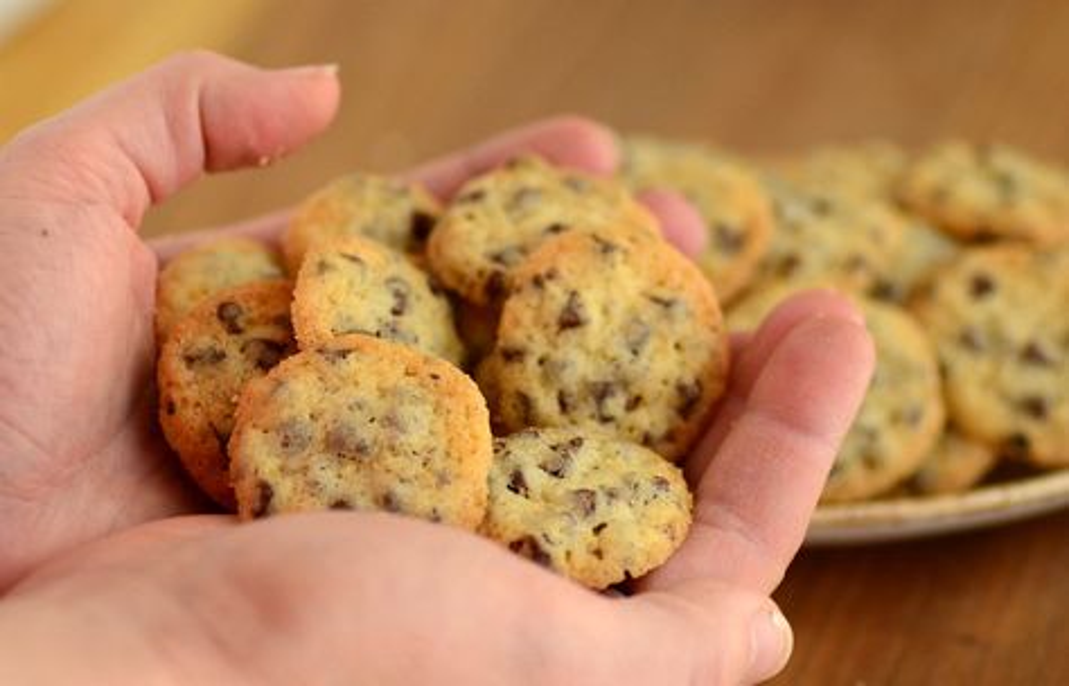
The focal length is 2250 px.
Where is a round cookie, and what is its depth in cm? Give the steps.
Location: (364, 436)
Edges: (235, 432), (490, 438)
Apparent span = sqrt((490 - 235)**2 + (438 - 432)**2) = 255 px
Physical span ~ 4.4 cm
Distance from the camera = focal length * physical span / apparent span = 2250 * 4.4 / 255 = 38.8 cm
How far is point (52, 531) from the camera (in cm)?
40.7
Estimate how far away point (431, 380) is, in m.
0.39
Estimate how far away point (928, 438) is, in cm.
50.2
